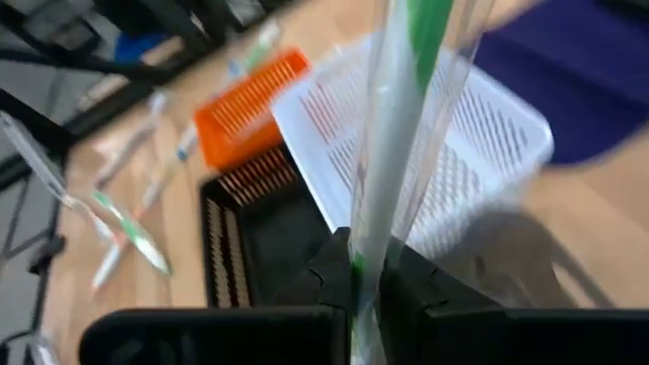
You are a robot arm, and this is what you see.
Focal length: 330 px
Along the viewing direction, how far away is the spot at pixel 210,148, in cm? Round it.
37
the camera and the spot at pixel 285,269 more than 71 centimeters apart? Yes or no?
no
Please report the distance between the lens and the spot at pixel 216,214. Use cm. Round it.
33
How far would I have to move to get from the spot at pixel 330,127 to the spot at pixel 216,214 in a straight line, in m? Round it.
0.15
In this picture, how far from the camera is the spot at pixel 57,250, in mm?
446
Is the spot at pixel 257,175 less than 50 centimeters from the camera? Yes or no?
yes
